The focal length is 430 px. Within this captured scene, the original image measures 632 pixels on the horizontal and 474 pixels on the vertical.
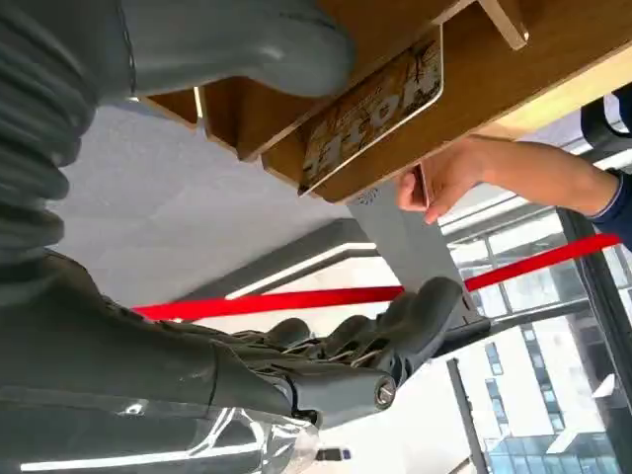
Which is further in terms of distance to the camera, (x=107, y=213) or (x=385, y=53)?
(x=107, y=213)

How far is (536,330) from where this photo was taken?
10.991 ft

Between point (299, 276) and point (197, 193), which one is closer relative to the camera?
point (197, 193)

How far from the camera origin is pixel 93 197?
6.912ft

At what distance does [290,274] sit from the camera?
355.8cm

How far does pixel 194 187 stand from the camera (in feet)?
7.33

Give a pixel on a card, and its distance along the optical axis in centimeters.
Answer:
(373, 109), 11.3 centimeters

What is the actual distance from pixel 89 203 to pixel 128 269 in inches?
47.96

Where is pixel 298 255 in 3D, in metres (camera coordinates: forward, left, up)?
(3.469, 0.132, -0.148)

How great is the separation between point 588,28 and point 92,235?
2784 millimetres

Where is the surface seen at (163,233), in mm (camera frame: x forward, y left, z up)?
(2749, 945, 21)

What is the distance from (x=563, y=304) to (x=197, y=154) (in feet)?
9.16

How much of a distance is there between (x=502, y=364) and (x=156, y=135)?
319.5cm

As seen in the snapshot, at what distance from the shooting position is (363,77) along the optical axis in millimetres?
125

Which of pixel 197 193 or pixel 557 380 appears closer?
pixel 197 193

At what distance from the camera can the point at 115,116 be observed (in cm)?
156.7

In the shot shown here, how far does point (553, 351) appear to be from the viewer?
326.4 cm

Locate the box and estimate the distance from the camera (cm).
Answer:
(544, 59), 11.9 cm

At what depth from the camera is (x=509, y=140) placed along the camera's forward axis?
511 millimetres
